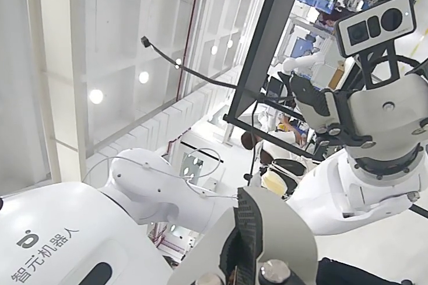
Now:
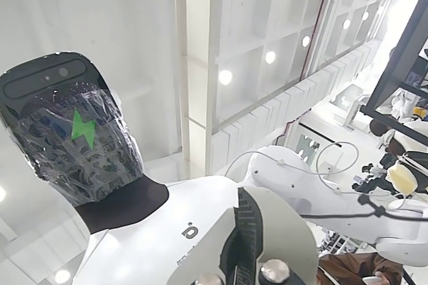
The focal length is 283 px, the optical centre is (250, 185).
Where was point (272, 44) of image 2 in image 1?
[144, 65]
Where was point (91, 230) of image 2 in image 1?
out of view
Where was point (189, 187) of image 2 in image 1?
[30, 196]
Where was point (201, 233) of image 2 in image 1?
[43, 240]
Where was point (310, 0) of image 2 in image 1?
[179, 25]
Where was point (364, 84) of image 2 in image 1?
hidden
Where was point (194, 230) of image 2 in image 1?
[33, 238]
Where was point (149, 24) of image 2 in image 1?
out of view
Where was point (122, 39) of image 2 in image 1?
out of view
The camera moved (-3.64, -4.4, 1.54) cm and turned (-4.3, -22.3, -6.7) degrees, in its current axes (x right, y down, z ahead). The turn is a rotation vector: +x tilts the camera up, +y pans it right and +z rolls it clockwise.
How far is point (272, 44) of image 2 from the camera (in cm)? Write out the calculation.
In image 1: (144, 65)
Lens distortion: small
Without the rotation = (144, 65) rotated by (4.3, 22.3, 6.7) degrees = (272, 41)
Parallax in y = 41 - 44 = -3 px, too small to triangulate
Depth by eye: about 425.5 cm
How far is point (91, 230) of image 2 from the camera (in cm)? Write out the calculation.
In image 1: out of view, so can't triangulate
Depth by eye: about 42.7 cm
